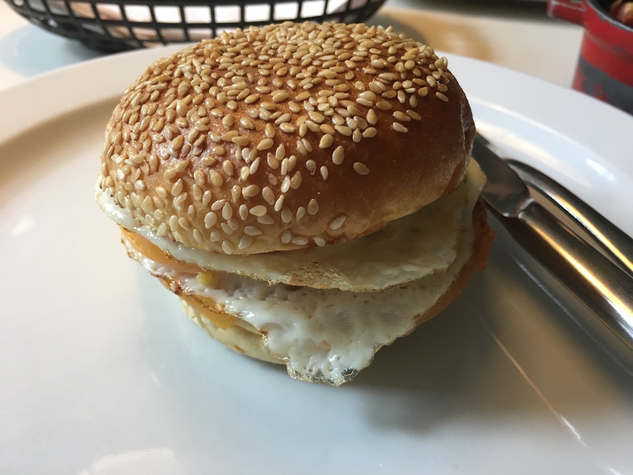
Distance between point 620,142 and the top bun @ 286,137 please
(1) 15.1 centimetres
(2) 32.2 centimetres
=> 1
Is the top bun @ 286,137 more distant from the camera than 10 centimetres?
(1) Yes
(2) No
=> 1
How far is point 554,291 from me, looking through this camera?
(1) 12.7 centimetres
(2) 23.8 centimetres
=> 2
